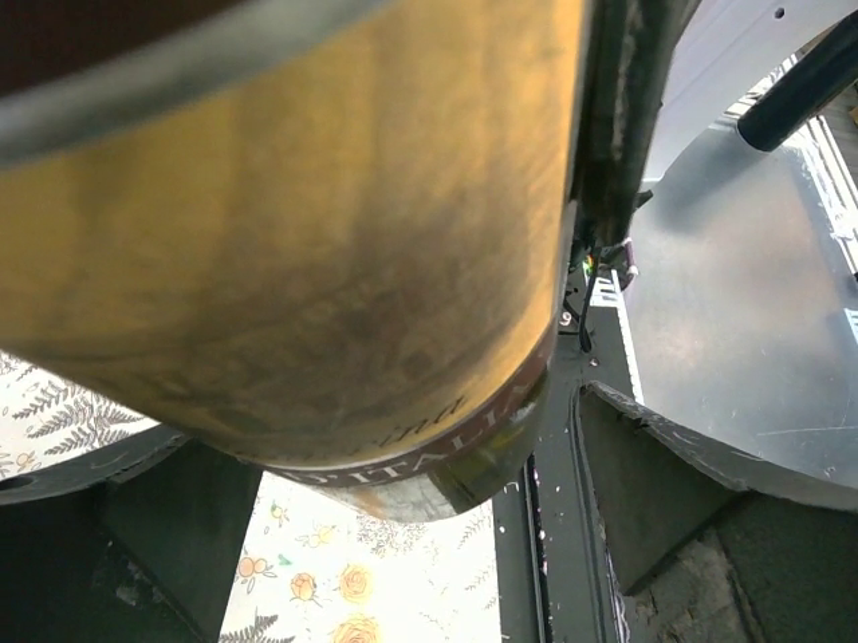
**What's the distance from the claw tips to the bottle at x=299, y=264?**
112 millimetres

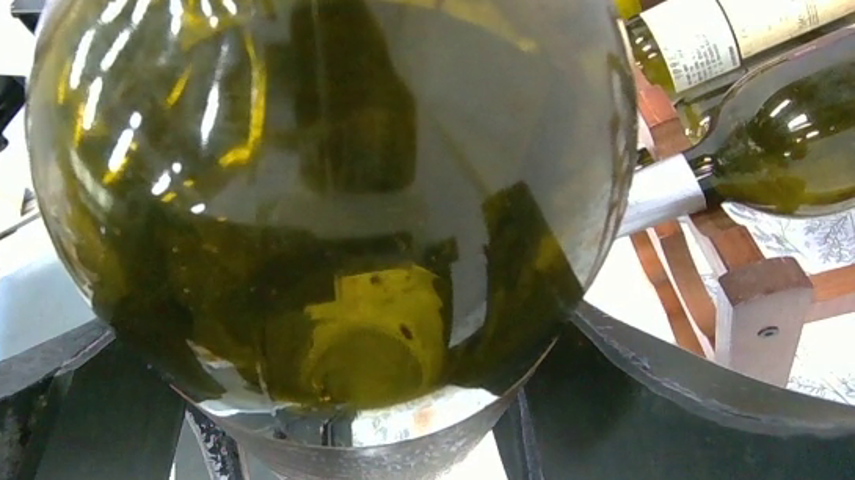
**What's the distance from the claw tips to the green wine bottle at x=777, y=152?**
219 millimetres

